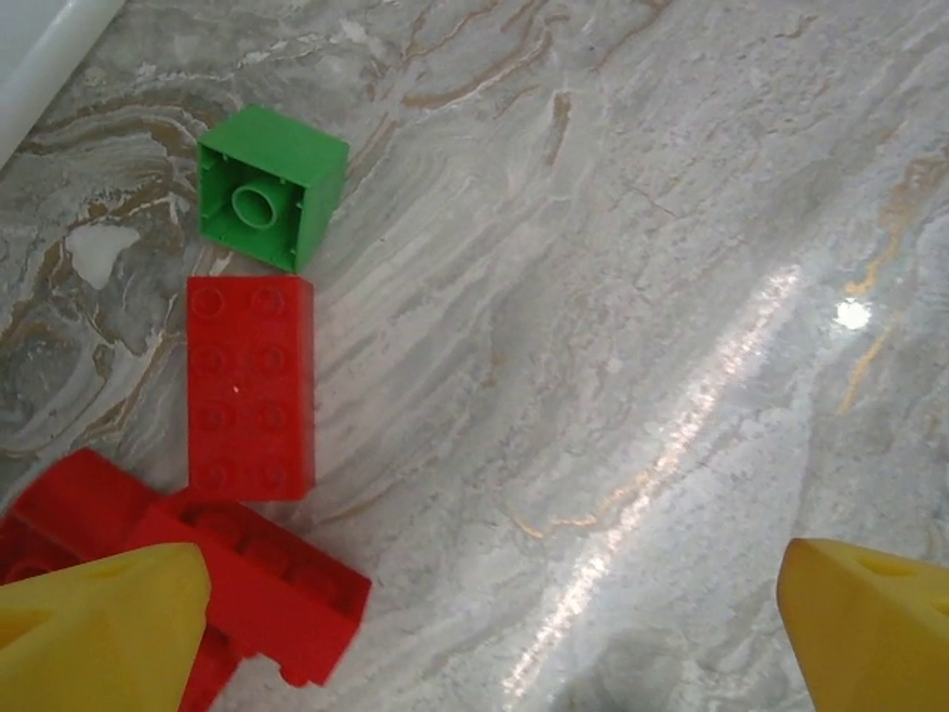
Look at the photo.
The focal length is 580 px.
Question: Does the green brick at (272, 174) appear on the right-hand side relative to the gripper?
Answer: no

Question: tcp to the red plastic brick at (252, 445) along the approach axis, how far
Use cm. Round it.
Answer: I'd say 7 cm.

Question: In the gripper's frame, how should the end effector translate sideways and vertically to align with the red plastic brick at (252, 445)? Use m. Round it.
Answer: The alignment correction needed for the red plastic brick at (252, 445) in the end effector's frame is 0.07 m left and 0.02 m down.

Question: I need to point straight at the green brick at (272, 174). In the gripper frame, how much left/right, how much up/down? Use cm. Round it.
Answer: In the gripper's frame, pointing the fingers straight at the green brick at (272, 174) calls for a shift of 6 cm left and 5 cm up.

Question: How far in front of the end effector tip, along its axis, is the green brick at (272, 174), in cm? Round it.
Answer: Around 10 cm to go.

